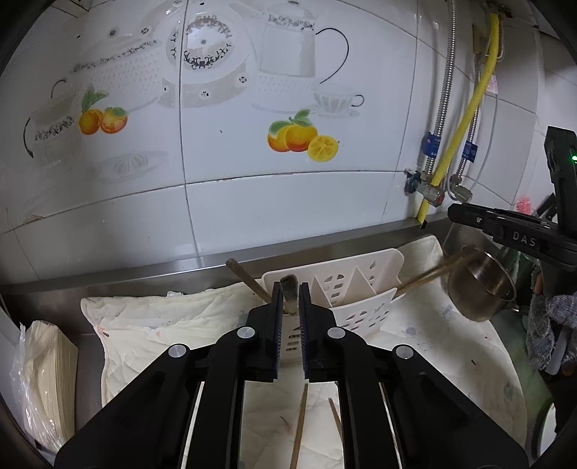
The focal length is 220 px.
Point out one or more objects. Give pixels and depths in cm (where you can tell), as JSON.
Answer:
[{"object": "wooden chopstick", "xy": [289, 287]}, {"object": "cream cloth", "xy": [152, 318], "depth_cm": 25.4}, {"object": "white slotted utensil holder", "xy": [346, 292], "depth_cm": 30.8}]

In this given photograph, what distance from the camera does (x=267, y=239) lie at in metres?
0.33

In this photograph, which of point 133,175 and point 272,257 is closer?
point 133,175

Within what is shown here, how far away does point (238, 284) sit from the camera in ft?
1.00

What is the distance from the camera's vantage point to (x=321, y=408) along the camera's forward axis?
0.23 m

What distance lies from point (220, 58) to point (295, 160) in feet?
0.52

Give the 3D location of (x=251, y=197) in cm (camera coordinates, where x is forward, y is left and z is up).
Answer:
(28.0, 5.1, 4.5)

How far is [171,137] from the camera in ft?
0.65

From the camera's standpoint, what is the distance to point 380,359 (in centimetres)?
6.6

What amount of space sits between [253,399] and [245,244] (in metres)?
0.22

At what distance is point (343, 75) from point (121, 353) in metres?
0.50

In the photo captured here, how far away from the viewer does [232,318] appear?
1.031 ft

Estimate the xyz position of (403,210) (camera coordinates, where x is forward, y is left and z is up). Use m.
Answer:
(0.419, -0.234, 0.048)

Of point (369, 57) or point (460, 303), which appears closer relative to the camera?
point (369, 57)

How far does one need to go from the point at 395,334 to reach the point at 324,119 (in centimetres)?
35.9

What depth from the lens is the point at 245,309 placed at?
1.039 ft

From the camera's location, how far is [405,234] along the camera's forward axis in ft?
1.40

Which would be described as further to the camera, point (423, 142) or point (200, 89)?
point (423, 142)
